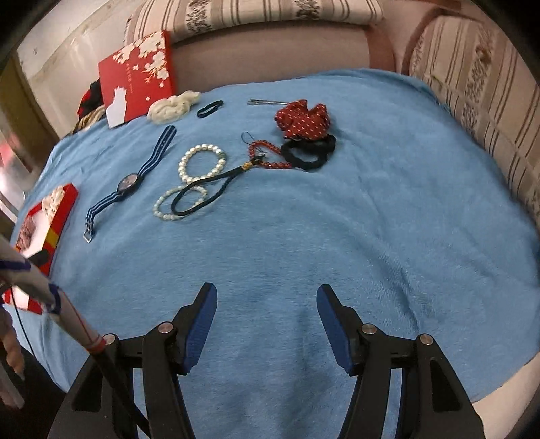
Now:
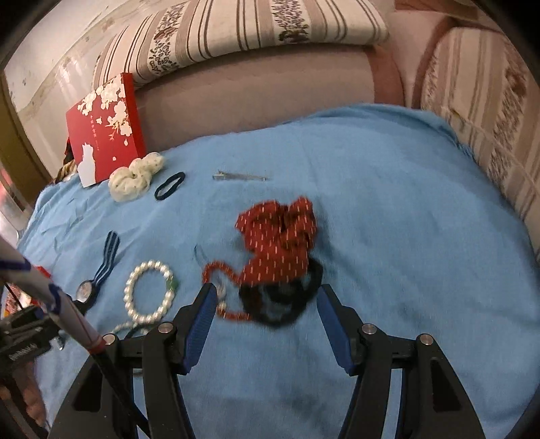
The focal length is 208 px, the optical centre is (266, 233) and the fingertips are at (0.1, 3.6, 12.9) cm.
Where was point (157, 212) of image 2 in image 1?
[202, 122]
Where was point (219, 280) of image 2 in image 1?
[262, 151]
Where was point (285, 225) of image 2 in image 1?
[310, 114]
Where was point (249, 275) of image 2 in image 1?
[292, 130]
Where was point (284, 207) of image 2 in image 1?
[308, 106]
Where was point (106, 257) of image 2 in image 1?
[157, 151]
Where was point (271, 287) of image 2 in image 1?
[304, 142]
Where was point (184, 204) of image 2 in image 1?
[225, 117]
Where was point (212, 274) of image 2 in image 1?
[256, 147]
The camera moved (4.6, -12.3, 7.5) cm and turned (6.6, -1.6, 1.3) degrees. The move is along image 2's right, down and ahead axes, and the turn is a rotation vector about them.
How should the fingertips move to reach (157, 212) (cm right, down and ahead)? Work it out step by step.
Match in image 1: (202, 122)
Lens distortion: too large to triangulate
Depth ≈ 26.3 cm
Right of the camera ≈ -15.3 cm
Down from the camera ≈ -2.9 cm
From the fingertips = (right, down, depth) - fingertips = (-15.3, -2.9, 26.3) - (0.1, 3.6, 12.9) = (-15.4, -6.5, 13.4) cm
Between the fingers? no
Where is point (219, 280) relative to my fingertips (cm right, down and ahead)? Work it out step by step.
Match in image 1: (262, 151)
Lens distortion: too large to triangulate
Depth ≈ 19.2 cm
Right of the camera ≈ -4.5 cm
Down from the camera ≈ 4.6 cm
From the fingertips = (right, down, depth) - fingertips = (-4.5, 4.6, 19.2) - (0.1, 3.6, 12.9) = (-4.6, 1.0, 6.3) cm
Between the fingers? no
